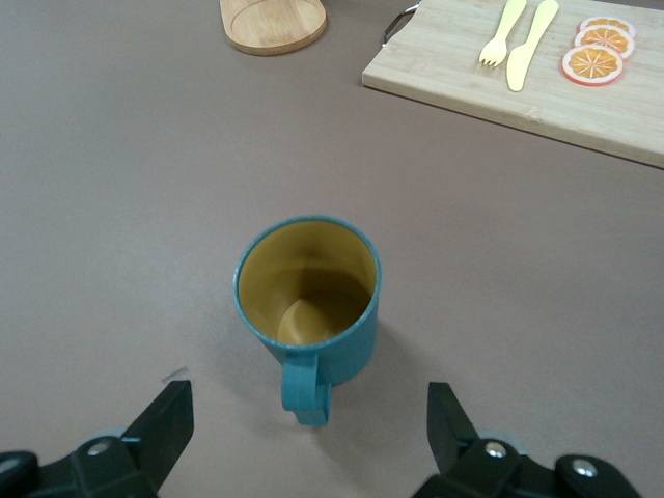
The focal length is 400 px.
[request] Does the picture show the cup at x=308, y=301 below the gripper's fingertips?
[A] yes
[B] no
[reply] [B] no
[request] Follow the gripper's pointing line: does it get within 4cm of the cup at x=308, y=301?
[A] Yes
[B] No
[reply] [A] Yes
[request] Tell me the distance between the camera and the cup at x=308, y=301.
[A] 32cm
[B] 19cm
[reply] [A] 32cm
